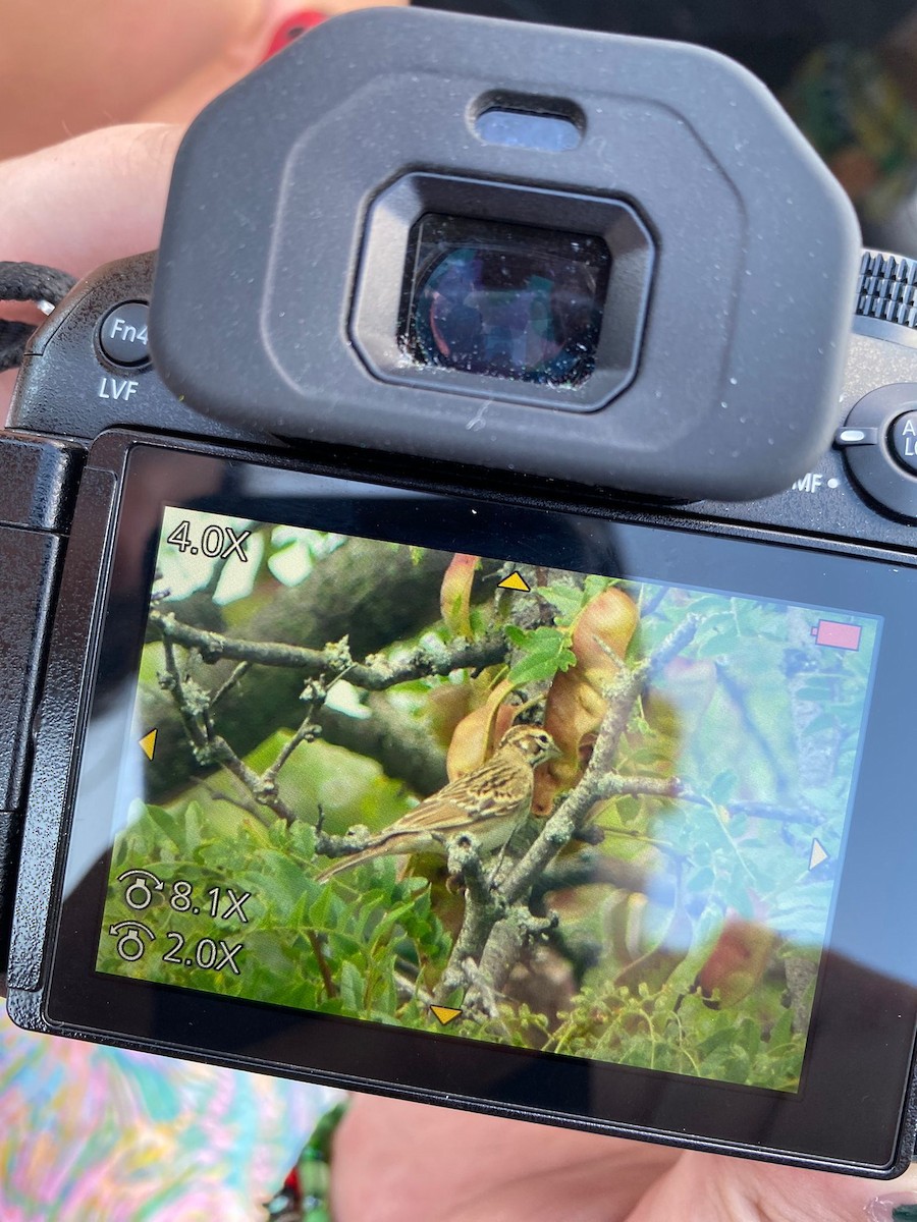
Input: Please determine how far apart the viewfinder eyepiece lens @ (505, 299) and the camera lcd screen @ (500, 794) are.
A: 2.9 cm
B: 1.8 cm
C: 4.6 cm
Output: C: 4.6 cm
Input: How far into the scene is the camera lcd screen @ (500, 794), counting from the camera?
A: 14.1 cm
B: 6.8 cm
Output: A: 14.1 cm
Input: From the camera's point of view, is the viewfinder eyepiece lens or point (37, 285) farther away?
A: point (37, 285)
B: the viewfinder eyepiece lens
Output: A: point (37, 285)
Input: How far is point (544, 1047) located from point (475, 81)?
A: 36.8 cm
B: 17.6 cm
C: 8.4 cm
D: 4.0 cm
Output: C: 8.4 cm
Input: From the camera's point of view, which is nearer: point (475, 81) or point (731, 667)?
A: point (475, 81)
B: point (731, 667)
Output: A: point (475, 81)
